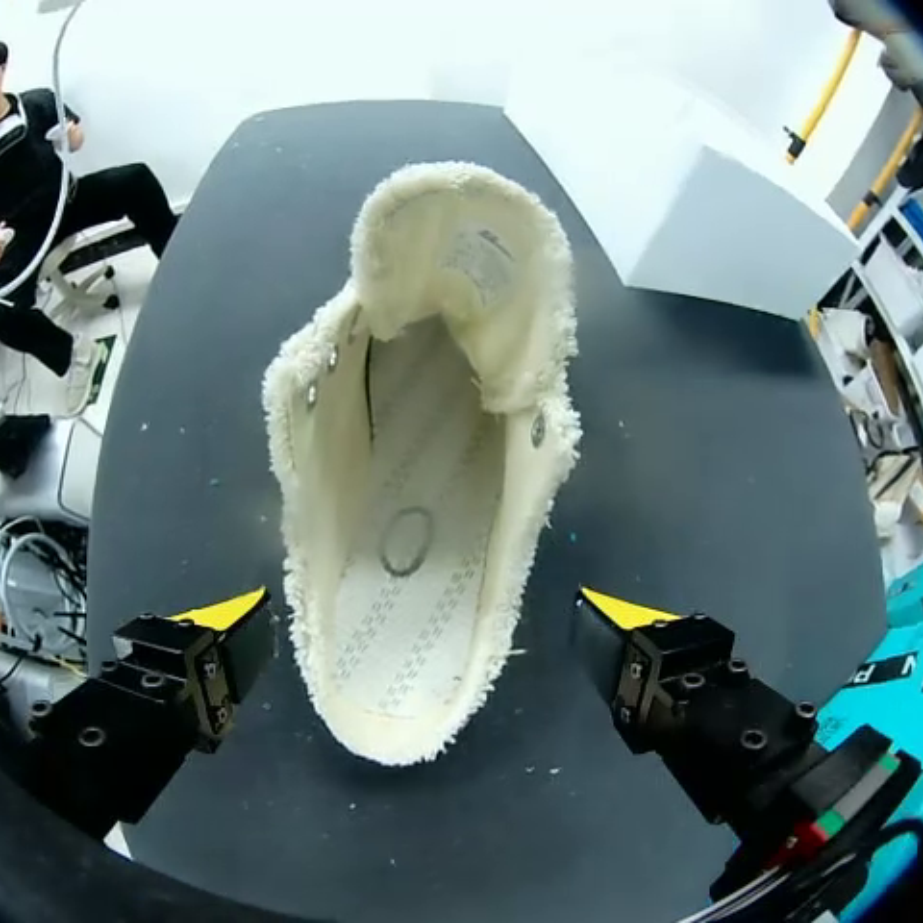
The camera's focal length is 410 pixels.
### The shoe @ column 416, row 479 width?
3.2 in

